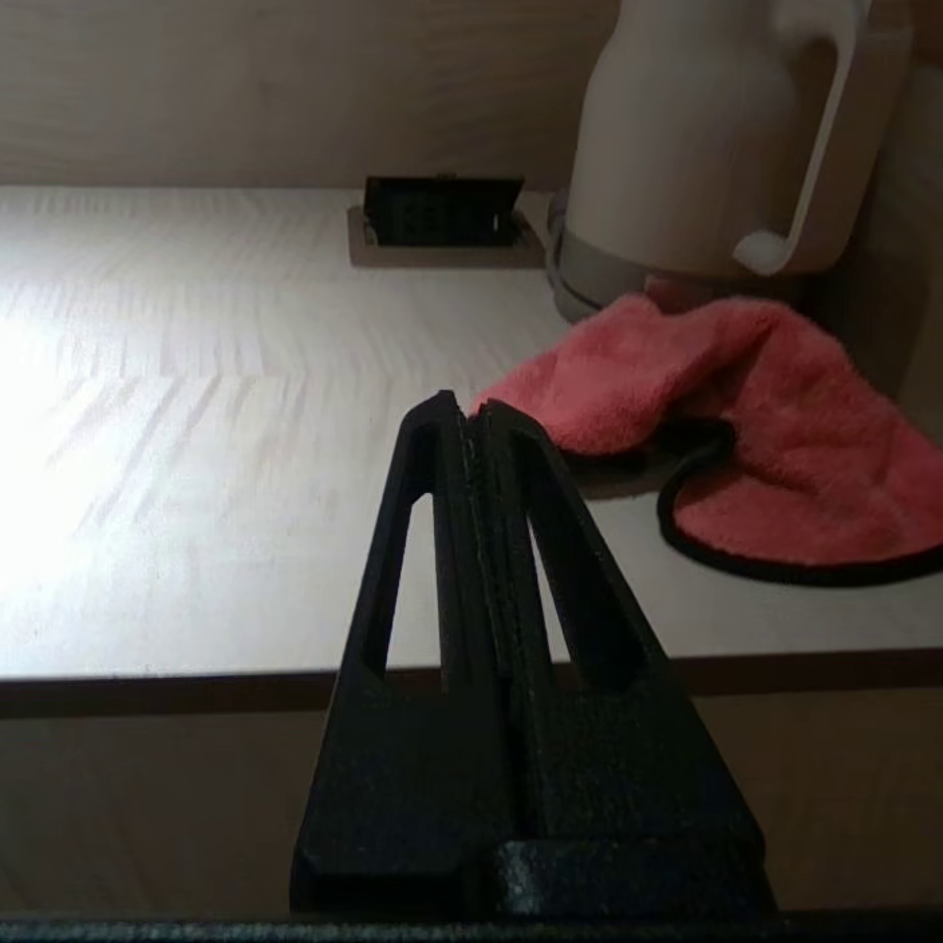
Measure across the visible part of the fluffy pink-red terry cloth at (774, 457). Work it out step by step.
Physical span ~ 18.1 cm
Endpoints: (588, 320), (929, 571)
Span in the image = sqrt((929 - 588)**2 + (571 - 320)**2) = 423 px
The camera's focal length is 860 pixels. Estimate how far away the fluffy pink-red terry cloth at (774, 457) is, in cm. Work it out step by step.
Depth = focal length * physical span / span in the image = 860 * 18.1 / 423 = 36.8 cm
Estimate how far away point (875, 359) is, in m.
0.46
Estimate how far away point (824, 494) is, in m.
0.35
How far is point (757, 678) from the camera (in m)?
0.30
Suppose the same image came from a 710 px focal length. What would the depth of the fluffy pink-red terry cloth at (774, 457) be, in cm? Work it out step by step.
Depth = focal length * physical span / span in the image = 710 * 18.1 / 423 = 30.4 cm
